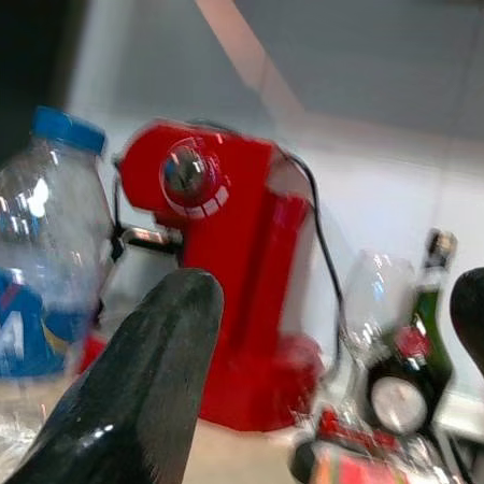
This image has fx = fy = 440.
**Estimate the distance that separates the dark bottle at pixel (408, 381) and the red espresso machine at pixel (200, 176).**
30 centimetres

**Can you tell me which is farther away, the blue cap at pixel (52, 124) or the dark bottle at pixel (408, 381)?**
the dark bottle

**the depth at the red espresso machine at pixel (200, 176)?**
42 centimetres

